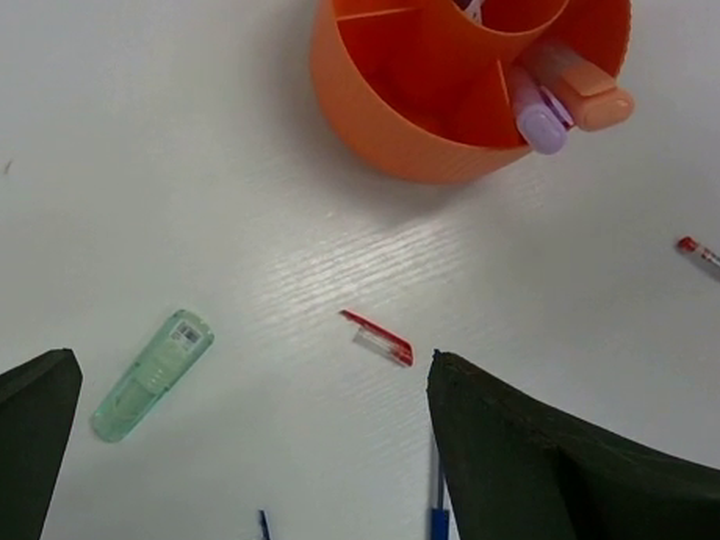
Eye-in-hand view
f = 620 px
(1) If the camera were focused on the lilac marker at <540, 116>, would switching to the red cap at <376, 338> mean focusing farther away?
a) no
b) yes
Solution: b
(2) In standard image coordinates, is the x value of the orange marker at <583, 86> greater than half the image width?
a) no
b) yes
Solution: b
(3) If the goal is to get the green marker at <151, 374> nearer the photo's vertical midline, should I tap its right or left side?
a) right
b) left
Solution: b
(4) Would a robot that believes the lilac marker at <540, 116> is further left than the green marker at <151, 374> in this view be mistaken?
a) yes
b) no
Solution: a
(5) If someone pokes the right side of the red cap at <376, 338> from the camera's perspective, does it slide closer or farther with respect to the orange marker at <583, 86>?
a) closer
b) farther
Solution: b
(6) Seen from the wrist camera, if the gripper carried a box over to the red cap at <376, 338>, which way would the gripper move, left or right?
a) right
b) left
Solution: a
